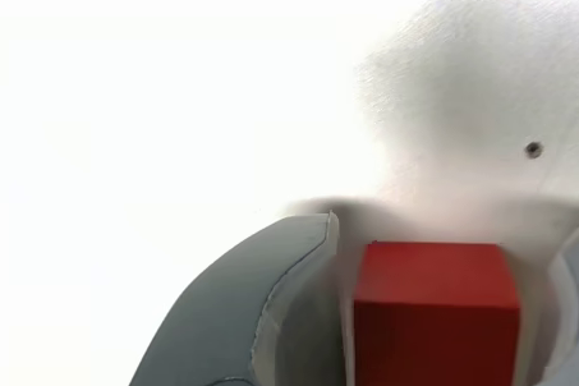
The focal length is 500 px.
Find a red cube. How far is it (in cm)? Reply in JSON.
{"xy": [437, 341], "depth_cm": 12.3}
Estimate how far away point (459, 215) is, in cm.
15.0
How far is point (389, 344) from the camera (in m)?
0.125
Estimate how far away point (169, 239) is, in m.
0.168
